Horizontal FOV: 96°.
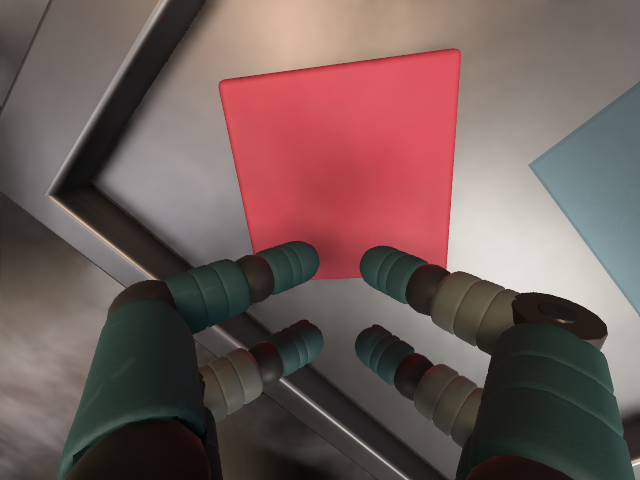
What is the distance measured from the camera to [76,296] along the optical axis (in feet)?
0.675

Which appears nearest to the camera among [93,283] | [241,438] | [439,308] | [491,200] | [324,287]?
[439,308]

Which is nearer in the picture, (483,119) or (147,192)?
(483,119)

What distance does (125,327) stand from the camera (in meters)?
0.060

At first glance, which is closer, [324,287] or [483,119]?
[483,119]

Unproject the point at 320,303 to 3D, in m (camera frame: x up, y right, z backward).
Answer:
(-0.037, 0.000, -0.171)

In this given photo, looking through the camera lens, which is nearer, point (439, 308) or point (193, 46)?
point (439, 308)

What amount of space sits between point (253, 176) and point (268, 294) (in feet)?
0.215

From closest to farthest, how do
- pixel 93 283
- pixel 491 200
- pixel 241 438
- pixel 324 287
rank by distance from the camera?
pixel 491 200 → pixel 324 287 → pixel 93 283 → pixel 241 438

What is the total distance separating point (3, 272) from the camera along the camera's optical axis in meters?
0.203

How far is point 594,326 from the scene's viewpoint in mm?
62

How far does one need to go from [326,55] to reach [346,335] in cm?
14.8

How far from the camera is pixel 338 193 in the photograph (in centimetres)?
13.6

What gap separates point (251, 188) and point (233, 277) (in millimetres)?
65

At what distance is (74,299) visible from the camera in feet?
0.679

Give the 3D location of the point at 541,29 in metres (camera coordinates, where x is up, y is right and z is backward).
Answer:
(0.082, 0.086, -0.112)

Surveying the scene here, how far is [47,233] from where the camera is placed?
0.615 feet

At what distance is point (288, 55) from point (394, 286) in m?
0.105

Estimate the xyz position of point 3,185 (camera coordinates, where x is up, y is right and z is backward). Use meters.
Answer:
(0.026, -0.150, -0.138)

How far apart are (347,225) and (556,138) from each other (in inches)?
3.86

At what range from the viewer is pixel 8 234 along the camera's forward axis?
0.625 ft

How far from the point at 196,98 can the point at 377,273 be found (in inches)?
4.46

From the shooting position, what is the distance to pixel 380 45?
11.9 cm
